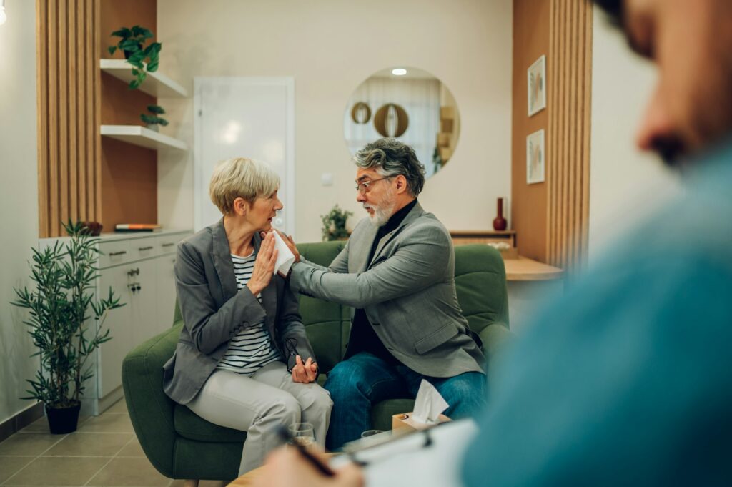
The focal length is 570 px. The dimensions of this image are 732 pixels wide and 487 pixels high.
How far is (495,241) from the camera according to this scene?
16.5ft

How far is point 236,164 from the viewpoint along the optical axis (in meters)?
2.18

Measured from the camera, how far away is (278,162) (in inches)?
208

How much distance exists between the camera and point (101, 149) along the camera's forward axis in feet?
13.9

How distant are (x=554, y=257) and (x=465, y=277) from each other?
155cm

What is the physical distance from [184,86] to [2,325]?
2.99 m

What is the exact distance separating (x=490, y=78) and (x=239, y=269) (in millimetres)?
3849

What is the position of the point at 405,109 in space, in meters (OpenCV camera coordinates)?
(0.36, -1.23, 5.24)

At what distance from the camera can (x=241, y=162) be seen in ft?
7.16

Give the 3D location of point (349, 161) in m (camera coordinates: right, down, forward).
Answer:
(-0.15, -0.75, 5.26)

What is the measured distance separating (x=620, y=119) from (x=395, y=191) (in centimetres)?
108

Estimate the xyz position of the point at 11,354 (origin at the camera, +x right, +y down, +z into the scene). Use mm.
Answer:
(-1858, 580, 3004)

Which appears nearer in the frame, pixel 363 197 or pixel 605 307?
pixel 605 307

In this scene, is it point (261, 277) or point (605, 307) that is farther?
point (261, 277)

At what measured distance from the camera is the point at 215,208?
523 centimetres

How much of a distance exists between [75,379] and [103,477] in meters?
0.80

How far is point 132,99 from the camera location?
15.7ft

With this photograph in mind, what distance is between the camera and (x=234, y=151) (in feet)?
17.4

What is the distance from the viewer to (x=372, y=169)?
7.42 feet

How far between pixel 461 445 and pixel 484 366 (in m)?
1.87

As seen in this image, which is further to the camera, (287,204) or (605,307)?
(287,204)

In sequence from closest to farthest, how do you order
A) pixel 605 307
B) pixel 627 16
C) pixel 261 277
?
1. pixel 605 307
2. pixel 627 16
3. pixel 261 277

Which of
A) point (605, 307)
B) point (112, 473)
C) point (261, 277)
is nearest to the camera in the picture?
point (605, 307)
